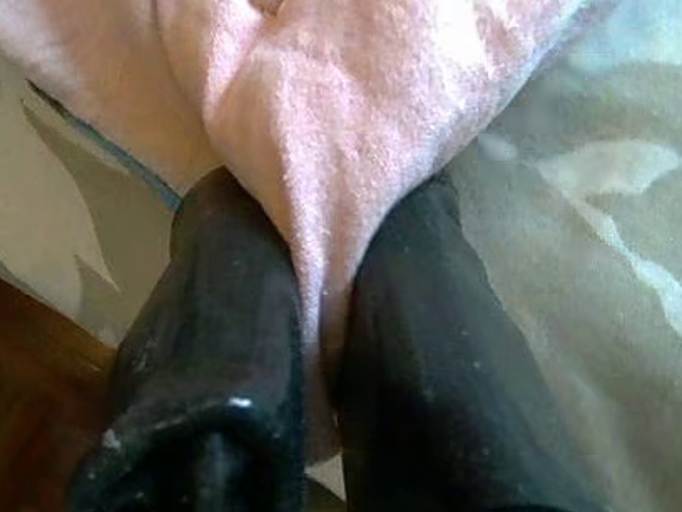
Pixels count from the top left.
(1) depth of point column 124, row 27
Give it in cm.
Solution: 9.2 cm
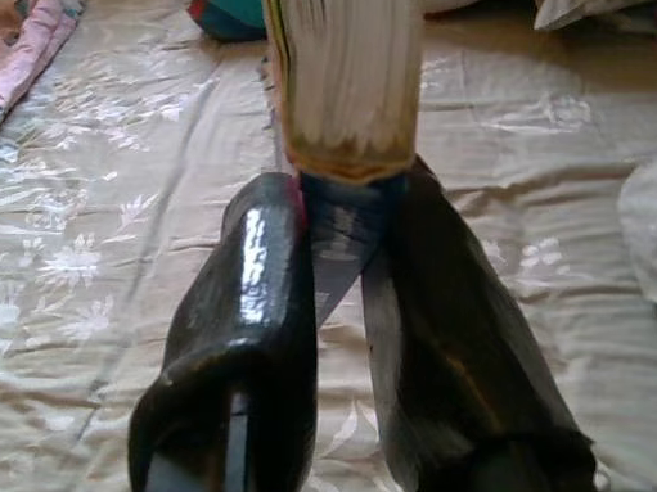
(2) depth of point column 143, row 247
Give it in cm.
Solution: 60.4 cm
